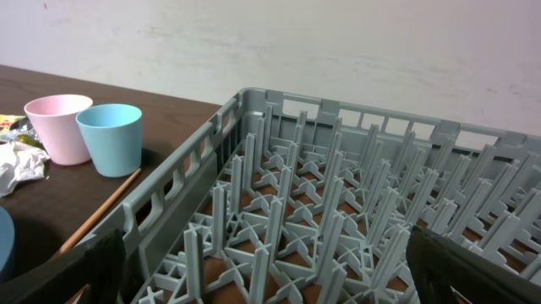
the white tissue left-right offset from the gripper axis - left by 0.322 meters
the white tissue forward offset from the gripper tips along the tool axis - 0.245 meters
